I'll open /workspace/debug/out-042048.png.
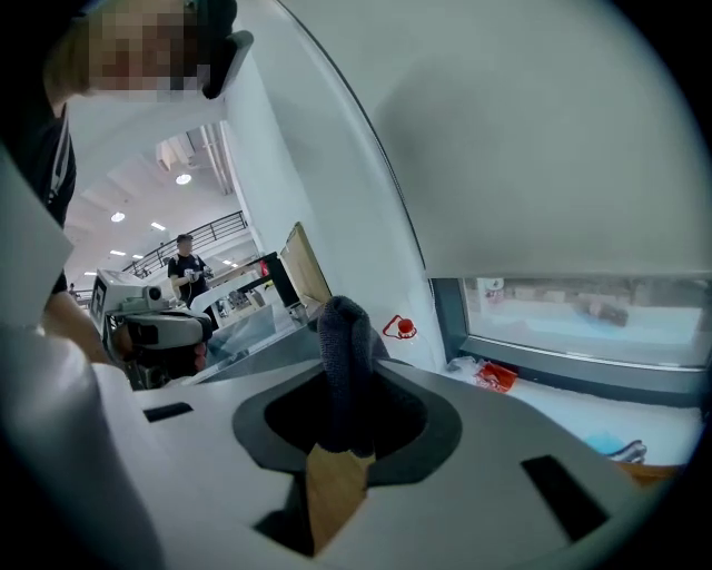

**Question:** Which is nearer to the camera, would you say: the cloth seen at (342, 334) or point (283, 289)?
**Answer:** The cloth seen at (342, 334)

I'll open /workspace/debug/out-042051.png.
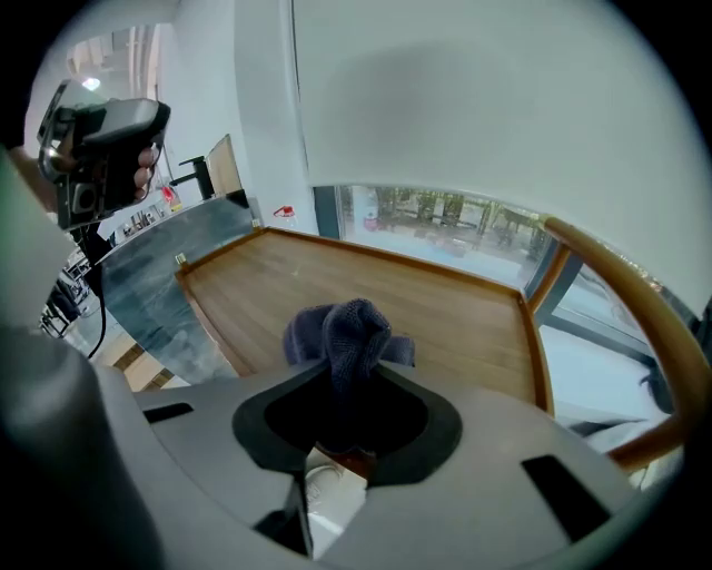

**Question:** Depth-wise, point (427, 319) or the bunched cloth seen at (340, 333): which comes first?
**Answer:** The bunched cloth seen at (340, 333)

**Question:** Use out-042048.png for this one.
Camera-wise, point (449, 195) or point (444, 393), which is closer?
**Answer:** Point (444, 393)

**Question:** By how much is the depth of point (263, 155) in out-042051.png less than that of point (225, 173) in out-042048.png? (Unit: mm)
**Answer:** 4118 mm

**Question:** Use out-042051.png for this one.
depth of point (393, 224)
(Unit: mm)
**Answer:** About 861 mm

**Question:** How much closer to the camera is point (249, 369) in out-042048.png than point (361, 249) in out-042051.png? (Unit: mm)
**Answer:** 93 mm

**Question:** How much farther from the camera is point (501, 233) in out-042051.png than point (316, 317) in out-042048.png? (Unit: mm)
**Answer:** 231 mm

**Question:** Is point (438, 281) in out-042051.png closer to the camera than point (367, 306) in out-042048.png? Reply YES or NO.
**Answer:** YES

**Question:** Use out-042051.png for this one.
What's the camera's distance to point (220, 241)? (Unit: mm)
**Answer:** About 410 mm

